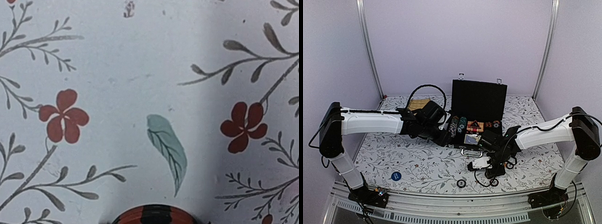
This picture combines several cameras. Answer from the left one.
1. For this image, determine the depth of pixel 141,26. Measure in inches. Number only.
2.9
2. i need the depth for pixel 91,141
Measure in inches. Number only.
3.3
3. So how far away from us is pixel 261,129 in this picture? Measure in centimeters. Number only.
8.3
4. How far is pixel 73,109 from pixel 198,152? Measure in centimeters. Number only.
4.6
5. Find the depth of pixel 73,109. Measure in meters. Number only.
0.081
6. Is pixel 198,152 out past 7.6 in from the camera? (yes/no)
no
